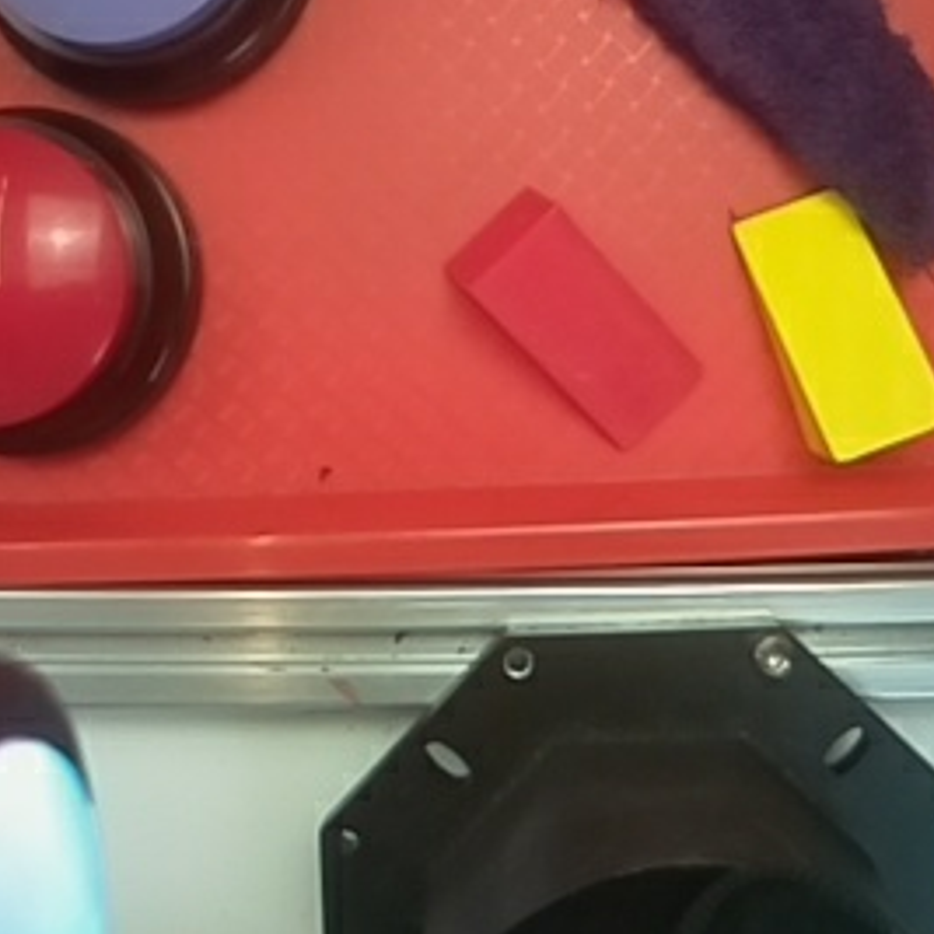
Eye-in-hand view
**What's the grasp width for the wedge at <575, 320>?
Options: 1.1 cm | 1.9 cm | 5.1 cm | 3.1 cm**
3.1 cm

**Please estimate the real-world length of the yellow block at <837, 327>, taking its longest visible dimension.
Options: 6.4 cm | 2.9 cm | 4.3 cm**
6.4 cm

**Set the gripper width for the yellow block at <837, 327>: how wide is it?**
3.2 cm

